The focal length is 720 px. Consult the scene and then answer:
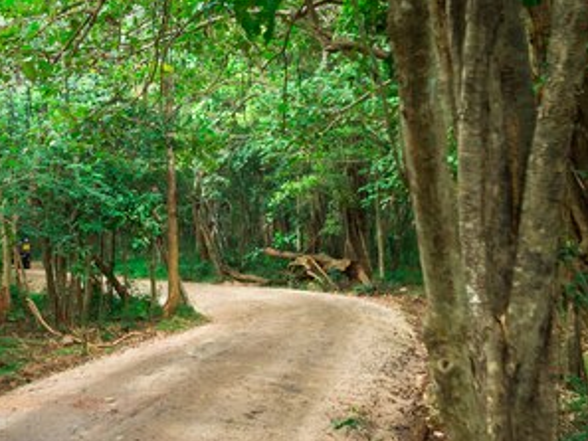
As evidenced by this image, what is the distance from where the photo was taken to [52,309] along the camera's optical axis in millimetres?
14685

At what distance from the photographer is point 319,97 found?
34.0 feet

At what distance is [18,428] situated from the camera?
7.20m

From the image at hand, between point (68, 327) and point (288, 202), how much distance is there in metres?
14.5

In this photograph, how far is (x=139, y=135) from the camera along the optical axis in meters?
11.0

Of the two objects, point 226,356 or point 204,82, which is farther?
point 226,356

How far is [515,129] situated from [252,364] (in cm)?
807

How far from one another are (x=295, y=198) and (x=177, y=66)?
1928cm

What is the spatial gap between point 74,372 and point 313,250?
17596 millimetres

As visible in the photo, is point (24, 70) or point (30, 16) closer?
point (24, 70)

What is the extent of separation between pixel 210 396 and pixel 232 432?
1325mm

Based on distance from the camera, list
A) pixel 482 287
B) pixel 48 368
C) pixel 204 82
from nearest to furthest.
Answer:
1. pixel 482 287
2. pixel 204 82
3. pixel 48 368

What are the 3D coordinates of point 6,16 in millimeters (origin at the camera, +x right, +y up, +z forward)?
(-2433, 1725, 5976)

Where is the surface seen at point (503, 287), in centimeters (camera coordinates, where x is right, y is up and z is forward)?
(80, -26, 285)

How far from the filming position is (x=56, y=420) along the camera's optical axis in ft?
24.5

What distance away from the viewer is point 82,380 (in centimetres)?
951

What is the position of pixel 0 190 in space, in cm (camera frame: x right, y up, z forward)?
(-518, 53, 1227)

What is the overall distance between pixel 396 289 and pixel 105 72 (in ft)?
55.8

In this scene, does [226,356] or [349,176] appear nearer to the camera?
[226,356]

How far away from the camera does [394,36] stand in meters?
2.16

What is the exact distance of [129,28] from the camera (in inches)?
248

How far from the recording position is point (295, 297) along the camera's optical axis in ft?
64.1

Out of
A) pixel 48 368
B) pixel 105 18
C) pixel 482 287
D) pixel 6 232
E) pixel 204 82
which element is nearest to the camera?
pixel 482 287
